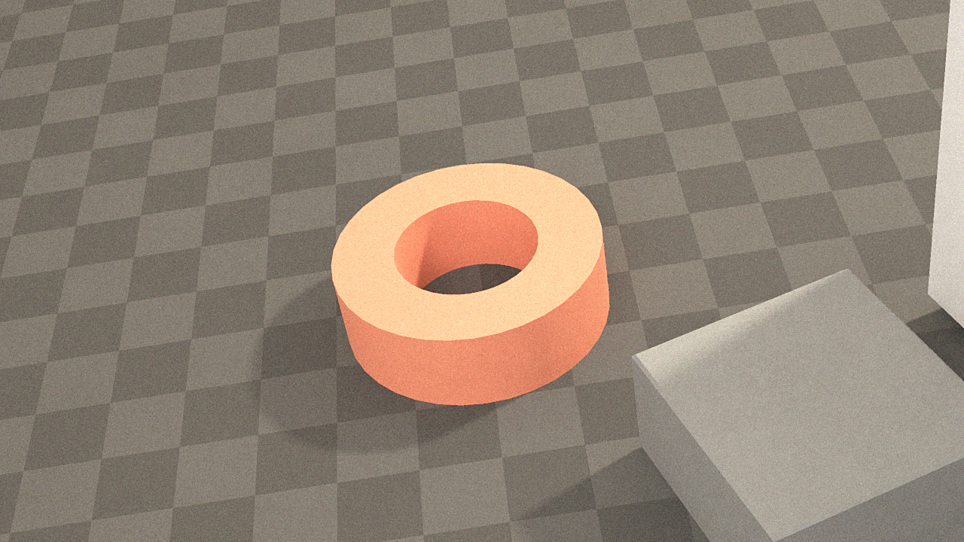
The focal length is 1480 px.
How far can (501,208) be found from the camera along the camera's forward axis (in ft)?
1.095

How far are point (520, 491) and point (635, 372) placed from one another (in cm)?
3.4

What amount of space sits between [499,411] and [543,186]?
56 mm

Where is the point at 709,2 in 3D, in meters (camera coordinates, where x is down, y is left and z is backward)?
(-0.077, -0.065, -0.421)

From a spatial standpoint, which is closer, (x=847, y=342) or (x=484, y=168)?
(x=847, y=342)

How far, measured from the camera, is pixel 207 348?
1.108ft

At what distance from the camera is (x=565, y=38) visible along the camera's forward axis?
417mm

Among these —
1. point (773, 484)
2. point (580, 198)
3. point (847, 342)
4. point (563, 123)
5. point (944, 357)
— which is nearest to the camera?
point (773, 484)

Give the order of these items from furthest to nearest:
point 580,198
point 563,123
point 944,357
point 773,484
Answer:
point 563,123
point 580,198
point 944,357
point 773,484

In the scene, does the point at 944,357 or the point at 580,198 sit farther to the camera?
the point at 580,198

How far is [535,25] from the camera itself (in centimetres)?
42.4

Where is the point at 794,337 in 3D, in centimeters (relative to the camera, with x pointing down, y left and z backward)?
(1.3, -5.9, -27.7)

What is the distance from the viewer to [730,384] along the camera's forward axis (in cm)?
27.1

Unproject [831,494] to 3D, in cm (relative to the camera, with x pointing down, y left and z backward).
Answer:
(3.8, -5.9, -24.8)

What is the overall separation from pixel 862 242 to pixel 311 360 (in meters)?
0.127

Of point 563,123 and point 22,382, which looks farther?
point 563,123

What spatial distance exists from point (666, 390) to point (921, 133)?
129 millimetres

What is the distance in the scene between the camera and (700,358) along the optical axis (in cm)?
27.7

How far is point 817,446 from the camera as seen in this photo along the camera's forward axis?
25.7 centimetres

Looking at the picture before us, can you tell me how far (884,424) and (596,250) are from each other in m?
0.080

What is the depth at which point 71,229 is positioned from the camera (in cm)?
38.0

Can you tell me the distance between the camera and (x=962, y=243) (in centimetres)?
29.1

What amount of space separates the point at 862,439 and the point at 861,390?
0.039ft
